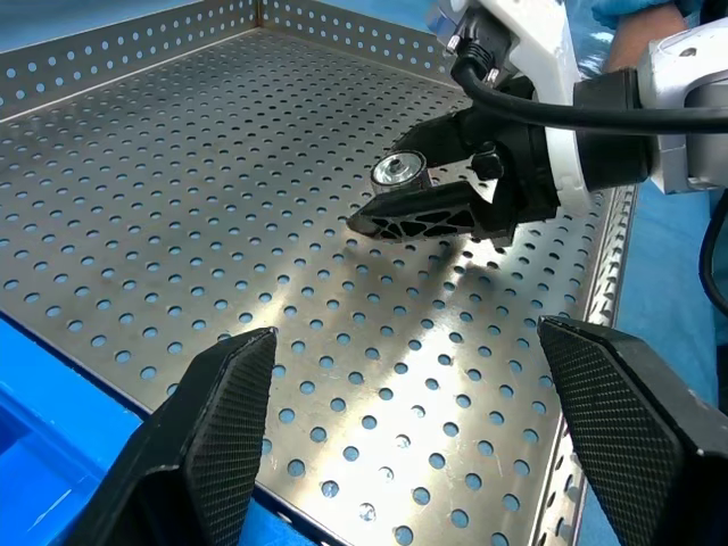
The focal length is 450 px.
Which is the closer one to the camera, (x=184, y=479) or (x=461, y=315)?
(x=184, y=479)

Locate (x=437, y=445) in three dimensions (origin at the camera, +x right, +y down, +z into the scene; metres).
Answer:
(0.031, 0.071, 0.190)

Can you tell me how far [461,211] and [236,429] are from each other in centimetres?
16.0

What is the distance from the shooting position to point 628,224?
0.268 metres

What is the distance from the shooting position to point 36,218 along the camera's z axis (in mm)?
259

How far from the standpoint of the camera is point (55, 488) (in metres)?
0.143

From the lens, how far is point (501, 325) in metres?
0.239

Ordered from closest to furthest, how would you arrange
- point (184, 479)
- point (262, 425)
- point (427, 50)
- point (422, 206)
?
point (184, 479)
point (262, 425)
point (422, 206)
point (427, 50)

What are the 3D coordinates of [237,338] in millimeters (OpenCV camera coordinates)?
(-27, 13, 97)

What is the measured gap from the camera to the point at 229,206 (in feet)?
0.943

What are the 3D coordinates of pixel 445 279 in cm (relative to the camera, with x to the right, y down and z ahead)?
(4.7, 0.1, 25.8)

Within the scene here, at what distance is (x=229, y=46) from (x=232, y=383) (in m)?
0.481

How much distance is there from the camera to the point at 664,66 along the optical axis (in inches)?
6.14

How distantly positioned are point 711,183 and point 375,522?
0.578 feet

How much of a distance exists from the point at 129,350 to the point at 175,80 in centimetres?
29.2

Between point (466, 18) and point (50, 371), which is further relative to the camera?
point (466, 18)

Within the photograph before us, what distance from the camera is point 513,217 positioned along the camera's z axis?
0.699ft

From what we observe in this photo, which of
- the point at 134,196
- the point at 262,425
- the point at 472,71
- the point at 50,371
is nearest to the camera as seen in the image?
the point at 262,425

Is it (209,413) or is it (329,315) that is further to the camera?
(329,315)

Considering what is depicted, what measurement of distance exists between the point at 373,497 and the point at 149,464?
132 millimetres

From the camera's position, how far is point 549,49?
155mm

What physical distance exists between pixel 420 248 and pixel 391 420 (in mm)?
113

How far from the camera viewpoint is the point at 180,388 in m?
0.075
